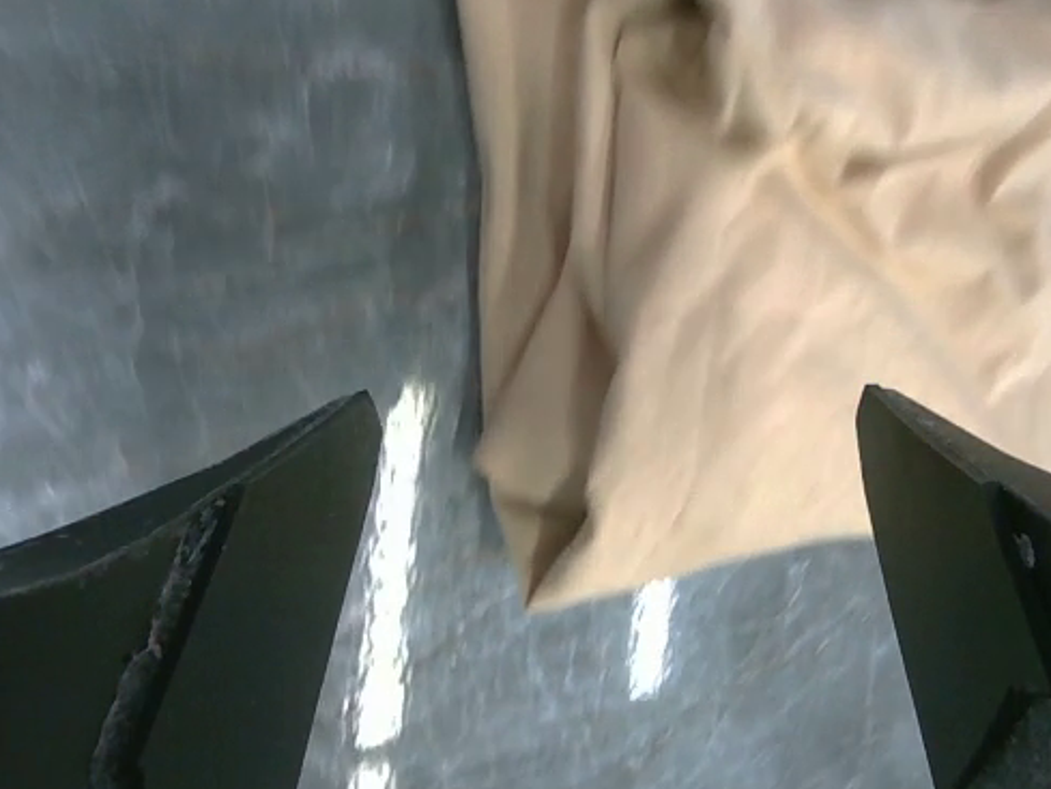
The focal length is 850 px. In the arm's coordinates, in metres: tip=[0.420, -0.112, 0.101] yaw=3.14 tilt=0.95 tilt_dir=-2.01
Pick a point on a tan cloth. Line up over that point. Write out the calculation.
Tan cloth: at (819, 142)
Going straight down, the gripper lands at: (441, 361)
Gap right in the picture ~ 0.077 m
Gap up in the picture ~ 0.056 m
Picture right, in the arm's axes = (cos(yaw), sin(yaw)) = (cos(3.14), sin(3.14)) = (-1.000, 0.002)
Picture up, in the arm's axes = (-sin(yaw), cos(yaw)) = (-0.002, -1.000)
Move = gap right * picture right + gap up * picture up = 0.077 * (-1.000, 0.002) + 0.056 * (-0.002, -1.000) = (-0.077, -0.056) m
Goal = tip + move = (0.420, -0.112) + (-0.077, -0.056) = (0.343, -0.168) m
Distance to move = sqrt((-0.077)**2 + (-0.056)**2) = 0.095 m
Already lined up (within 0.02 m)? 0.095 >= 0.02, so no
